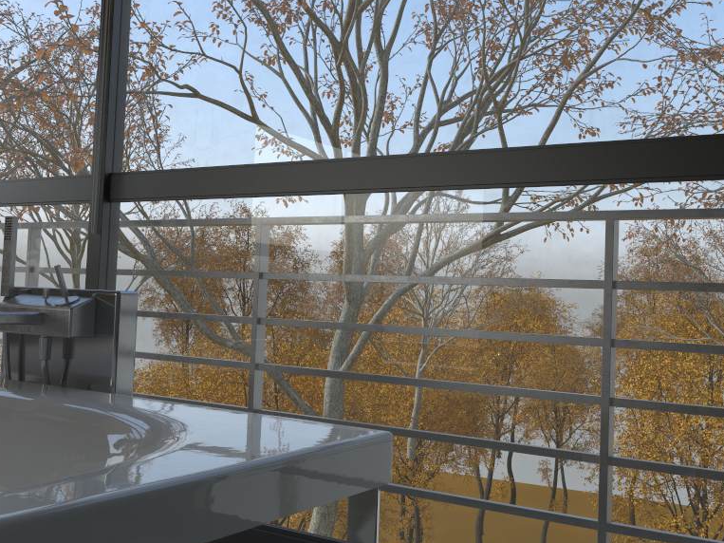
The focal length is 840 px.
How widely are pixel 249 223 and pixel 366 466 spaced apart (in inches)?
166

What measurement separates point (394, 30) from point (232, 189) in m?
13.7

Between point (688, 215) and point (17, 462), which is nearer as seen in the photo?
point (17, 462)

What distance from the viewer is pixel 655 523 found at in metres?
48.5

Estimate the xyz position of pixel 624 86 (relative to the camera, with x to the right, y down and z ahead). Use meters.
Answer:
(1.09, -0.77, 3.45)

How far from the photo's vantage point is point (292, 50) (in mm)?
3947

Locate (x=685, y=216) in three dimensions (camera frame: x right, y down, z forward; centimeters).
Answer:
(185, -31, 474)

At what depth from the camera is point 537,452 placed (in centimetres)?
453

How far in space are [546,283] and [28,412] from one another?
3807 mm

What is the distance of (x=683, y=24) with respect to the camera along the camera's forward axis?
3439mm

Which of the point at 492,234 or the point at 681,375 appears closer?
the point at 492,234

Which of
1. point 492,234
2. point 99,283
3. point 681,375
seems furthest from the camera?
point 681,375

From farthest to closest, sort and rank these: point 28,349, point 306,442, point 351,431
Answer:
point 28,349 → point 351,431 → point 306,442

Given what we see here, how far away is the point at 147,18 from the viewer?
434 cm

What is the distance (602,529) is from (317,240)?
2307mm

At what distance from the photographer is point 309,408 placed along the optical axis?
46.5 feet

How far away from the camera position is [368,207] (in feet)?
11.9

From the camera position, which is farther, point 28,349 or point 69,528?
point 28,349

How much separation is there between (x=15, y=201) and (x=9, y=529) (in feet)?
7.73

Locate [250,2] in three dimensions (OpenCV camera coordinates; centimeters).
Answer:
(-222, -533, 1664)

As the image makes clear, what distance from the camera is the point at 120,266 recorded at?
419 centimetres

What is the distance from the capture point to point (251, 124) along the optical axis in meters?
3.98

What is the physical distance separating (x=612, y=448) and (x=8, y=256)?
3.64 m
